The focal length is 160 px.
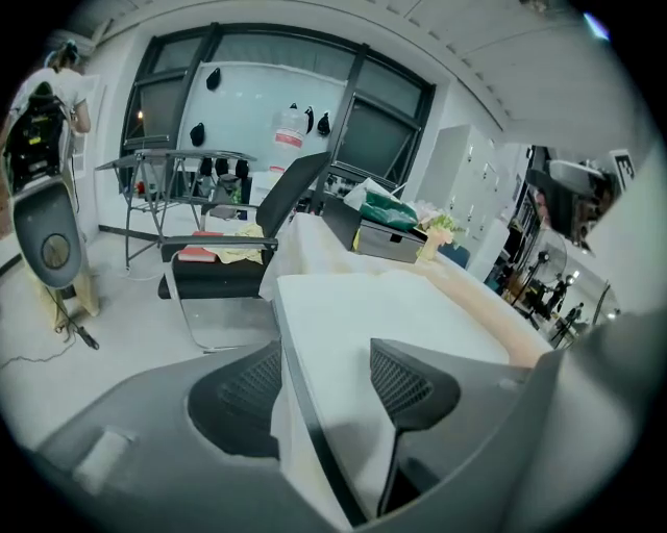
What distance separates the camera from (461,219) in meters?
1.213

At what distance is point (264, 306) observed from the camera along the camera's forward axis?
117.4cm

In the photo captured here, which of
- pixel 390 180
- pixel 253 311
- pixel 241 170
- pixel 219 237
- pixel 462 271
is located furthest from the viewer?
pixel 390 180

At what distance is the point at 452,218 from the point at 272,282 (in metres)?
0.678

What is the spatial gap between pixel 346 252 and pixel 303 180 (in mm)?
340

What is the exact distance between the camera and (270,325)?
3.428 ft

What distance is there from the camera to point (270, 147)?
914mm

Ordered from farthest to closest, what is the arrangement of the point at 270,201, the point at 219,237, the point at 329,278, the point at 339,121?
the point at 339,121, the point at 270,201, the point at 219,237, the point at 329,278

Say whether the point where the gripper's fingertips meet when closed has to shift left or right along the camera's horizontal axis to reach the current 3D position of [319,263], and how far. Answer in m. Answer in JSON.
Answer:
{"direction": "left", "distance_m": 0.024}

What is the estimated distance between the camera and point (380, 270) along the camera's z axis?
28.5cm

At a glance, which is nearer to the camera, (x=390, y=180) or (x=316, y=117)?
(x=316, y=117)

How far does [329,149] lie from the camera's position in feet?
4.472

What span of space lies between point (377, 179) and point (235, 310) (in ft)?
6.287

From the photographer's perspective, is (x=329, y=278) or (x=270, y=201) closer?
(x=329, y=278)

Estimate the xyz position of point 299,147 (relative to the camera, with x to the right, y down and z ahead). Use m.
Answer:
(-0.220, -0.842, 0.975)

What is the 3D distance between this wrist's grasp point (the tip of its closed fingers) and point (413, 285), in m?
0.190

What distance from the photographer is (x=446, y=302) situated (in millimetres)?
234

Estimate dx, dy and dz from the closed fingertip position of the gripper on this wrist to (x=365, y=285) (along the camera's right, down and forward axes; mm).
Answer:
(39, -24, 96)

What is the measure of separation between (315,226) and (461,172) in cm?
145.2

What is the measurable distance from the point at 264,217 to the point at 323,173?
42.23 inches

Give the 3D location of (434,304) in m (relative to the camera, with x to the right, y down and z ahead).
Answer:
(0.161, 0.064, 0.215)

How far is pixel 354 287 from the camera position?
0.641 feet

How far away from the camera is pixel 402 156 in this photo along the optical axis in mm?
1626

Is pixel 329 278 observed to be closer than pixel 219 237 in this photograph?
Yes

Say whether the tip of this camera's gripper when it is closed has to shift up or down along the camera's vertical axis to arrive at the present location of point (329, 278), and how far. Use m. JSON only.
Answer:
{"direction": "up", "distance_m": 0.035}

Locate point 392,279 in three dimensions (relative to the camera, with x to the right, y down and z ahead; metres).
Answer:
(0.099, 0.025, 0.241)

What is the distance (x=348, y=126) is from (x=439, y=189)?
1.180 metres
